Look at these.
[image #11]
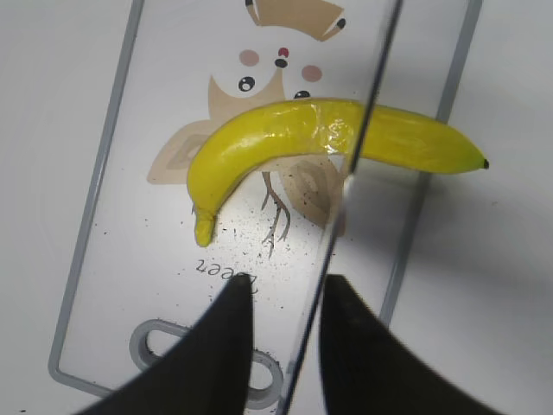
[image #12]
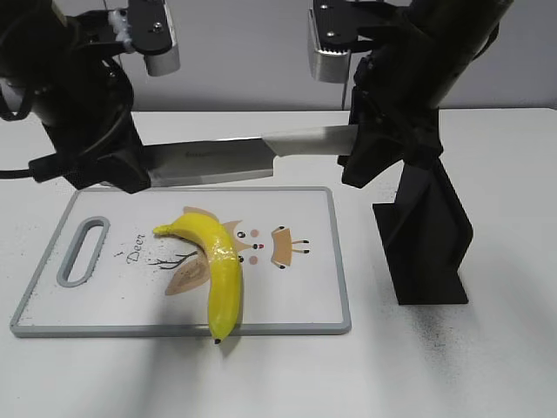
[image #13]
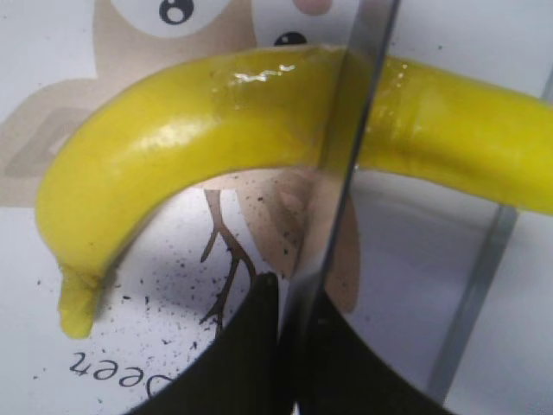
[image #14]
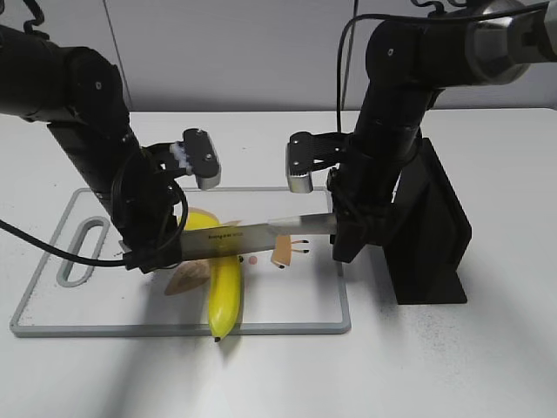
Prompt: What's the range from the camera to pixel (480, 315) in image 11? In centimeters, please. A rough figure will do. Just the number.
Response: 28

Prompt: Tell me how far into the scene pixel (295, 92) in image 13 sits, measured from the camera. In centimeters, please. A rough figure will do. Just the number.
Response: 11

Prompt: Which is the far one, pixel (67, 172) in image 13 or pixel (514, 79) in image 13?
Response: pixel (514, 79) in image 13

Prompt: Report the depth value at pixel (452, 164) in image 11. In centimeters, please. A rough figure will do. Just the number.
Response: 24

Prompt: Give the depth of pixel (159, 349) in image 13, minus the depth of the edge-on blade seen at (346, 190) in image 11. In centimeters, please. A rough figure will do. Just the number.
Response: -13

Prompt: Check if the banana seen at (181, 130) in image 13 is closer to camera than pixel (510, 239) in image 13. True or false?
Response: true

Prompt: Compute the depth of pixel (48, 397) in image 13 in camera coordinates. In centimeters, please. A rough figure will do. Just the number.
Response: 16

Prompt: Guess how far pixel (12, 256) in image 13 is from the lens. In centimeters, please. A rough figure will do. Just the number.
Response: 15

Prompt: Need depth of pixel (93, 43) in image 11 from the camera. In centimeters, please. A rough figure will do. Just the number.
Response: 30

